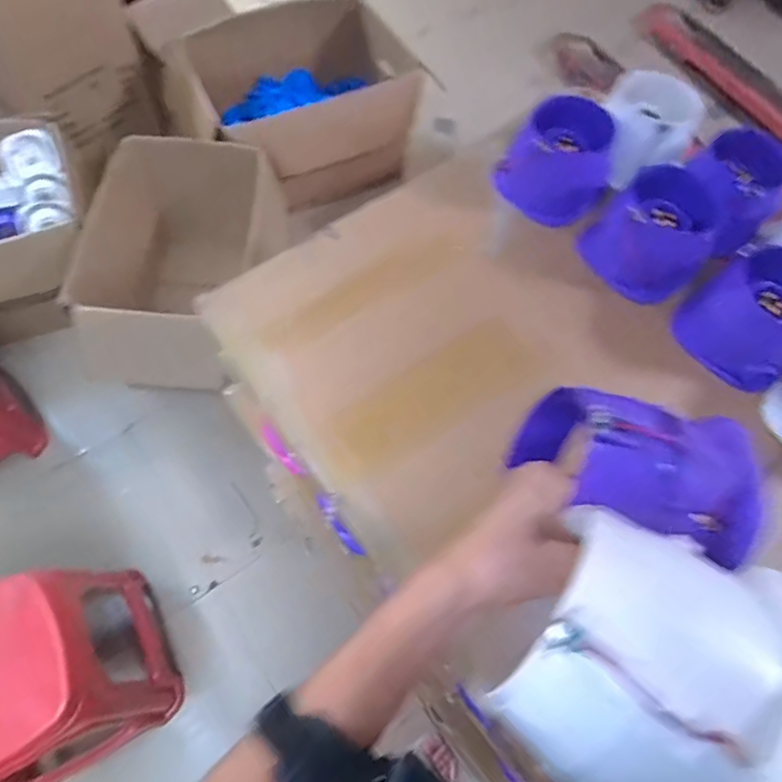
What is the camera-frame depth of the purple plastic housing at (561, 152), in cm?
72.4
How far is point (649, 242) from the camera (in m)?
0.640
